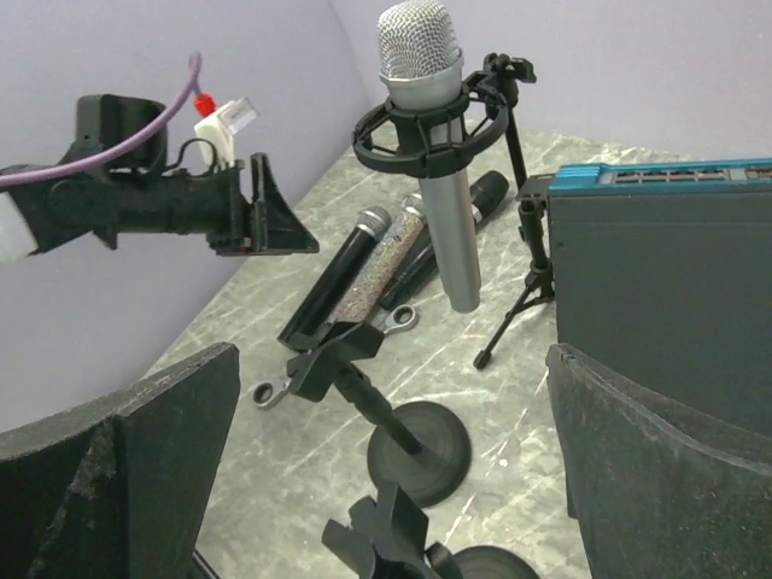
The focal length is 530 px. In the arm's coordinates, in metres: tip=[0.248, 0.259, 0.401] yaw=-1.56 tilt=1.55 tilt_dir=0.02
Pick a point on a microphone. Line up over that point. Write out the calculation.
Microphone: pixel (448, 194)
Going straight down, the gripper lands: below the picture
Offset right in the picture ~ -0.007 m
Offset up in the picture ~ 0.187 m
Picture right, in the arm's axes = (cos(yaw), sin(yaw)) = (cos(-1.56), sin(-1.56)) = (0.011, -1.000)
Picture up, in the arm's axes = (-sin(yaw), cos(yaw)) = (1.000, 0.011)
Move = offset right * picture right + offset up * picture up = -0.007 * (0.011, -1.000) + 0.187 * (1.000, 0.011) = (0.187, 0.009) m
Target = tip + move = (0.248, 0.259) + (0.187, 0.009) = (0.435, 0.268) m
Distance to move = sqrt(0.187**2 + 0.009**2) = 0.187 m
Already lined up (within 0.02 m)? 0.187 >= 0.02, so no
